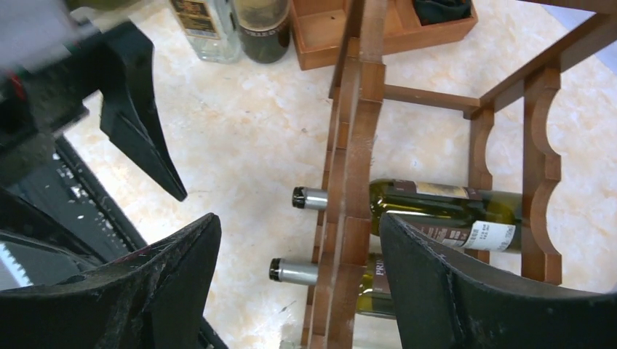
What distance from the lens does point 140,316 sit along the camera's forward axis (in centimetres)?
7.7

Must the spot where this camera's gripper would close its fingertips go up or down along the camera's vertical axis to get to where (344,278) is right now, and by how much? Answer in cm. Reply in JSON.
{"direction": "down", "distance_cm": 3.6}

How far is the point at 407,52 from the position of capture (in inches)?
19.05

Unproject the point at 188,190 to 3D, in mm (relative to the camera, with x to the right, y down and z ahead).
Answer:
(-166, 19, 433)

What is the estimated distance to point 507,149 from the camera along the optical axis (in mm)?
464

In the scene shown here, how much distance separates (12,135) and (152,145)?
0.07 metres

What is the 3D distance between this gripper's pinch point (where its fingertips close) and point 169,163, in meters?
0.12

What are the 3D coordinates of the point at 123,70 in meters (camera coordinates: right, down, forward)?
(-0.096, -0.055, 0.161)

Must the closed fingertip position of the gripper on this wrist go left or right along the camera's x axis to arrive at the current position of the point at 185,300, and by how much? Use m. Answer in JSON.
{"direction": "left", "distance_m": 0.037}

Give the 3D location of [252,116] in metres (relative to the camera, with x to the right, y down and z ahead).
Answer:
(-0.082, -0.087, 0.455)

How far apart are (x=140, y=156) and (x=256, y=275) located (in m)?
0.25

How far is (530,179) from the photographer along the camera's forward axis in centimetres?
32.0

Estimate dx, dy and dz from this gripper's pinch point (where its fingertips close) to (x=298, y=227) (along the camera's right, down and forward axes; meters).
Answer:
(-0.010, 0.048, 0.281)

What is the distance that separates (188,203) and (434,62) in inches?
16.55

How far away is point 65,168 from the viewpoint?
0.43m

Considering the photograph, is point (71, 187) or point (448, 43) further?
point (448, 43)

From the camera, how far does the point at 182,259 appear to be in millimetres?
102

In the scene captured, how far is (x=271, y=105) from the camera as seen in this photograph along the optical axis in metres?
0.46

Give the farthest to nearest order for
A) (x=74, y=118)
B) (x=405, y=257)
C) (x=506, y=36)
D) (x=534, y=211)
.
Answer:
(x=506, y=36) > (x=534, y=211) > (x=74, y=118) > (x=405, y=257)

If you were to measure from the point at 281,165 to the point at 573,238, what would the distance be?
430 mm

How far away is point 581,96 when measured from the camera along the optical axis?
485 millimetres

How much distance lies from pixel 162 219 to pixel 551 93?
48.3 centimetres

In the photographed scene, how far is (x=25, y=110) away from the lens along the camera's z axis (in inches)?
5.81

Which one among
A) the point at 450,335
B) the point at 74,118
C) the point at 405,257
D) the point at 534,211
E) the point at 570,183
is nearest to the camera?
the point at 450,335

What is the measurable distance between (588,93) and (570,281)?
290mm

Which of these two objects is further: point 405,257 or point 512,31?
point 512,31

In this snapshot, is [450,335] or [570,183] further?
[570,183]
